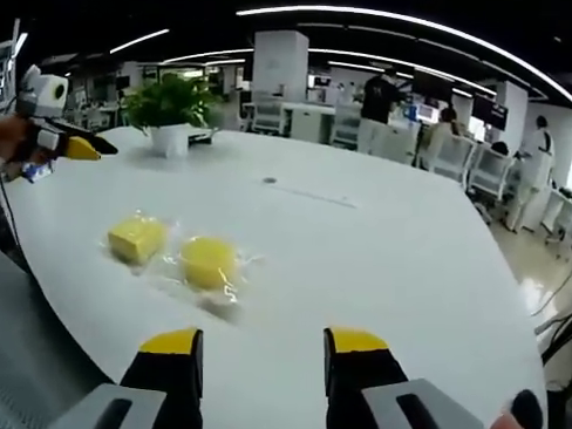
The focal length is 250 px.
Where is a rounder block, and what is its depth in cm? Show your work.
Location: (208, 261)
Edges: (181, 260), (238, 268)
Size in the image = sqrt((238 - 181)**2 + (268 - 260)**2) = 58 px
True size ~ 8.3 cm
Depth = focal length * true size / size in the image = 250 * 8.3 / 58 = 35.8 cm
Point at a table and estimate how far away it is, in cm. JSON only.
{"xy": [389, 261], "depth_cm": 39.7}
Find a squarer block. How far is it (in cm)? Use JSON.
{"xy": [137, 238], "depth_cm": 36.6}
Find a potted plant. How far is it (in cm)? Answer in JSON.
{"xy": [170, 103], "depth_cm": 73.9}
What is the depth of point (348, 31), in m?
3.970
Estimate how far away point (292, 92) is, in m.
4.942
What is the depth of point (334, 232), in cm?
47.5
